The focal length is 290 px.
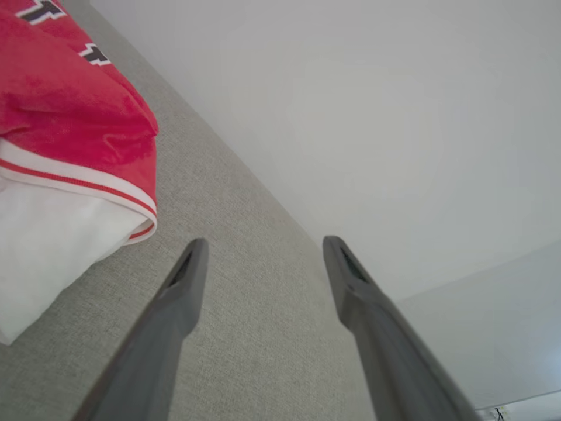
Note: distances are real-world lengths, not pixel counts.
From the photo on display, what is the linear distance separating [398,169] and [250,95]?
1.097ft

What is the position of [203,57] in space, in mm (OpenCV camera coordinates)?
(-134, -267, 487)

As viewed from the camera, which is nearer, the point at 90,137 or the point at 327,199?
the point at 90,137

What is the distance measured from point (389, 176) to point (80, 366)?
1.953 ft

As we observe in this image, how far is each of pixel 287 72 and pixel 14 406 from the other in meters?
0.518

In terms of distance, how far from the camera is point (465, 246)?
0.719m

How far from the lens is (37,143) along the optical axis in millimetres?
141

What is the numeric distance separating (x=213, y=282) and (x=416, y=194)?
21.18 inches

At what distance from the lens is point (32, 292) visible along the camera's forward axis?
132mm

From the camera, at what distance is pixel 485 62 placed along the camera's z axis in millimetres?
469

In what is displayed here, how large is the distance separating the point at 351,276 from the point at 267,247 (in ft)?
0.839

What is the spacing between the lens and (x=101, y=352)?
15.6 centimetres

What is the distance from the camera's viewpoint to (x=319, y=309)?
35.9cm

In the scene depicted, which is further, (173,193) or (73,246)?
(173,193)

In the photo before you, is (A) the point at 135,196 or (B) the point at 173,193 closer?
(A) the point at 135,196

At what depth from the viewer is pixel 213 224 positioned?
0.277 meters

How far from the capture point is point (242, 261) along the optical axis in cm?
28.3

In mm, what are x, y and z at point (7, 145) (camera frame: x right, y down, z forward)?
(-136, -32, 132)

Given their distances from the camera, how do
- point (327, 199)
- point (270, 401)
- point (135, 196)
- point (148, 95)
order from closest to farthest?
point (135, 196) → point (270, 401) → point (148, 95) → point (327, 199)

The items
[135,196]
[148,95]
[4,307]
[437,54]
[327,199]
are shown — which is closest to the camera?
[4,307]

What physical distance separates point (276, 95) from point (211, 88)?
0.122m

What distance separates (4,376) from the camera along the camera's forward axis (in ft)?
0.403

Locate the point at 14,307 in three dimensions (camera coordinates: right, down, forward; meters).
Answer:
(-0.126, 0.046, 0.127)
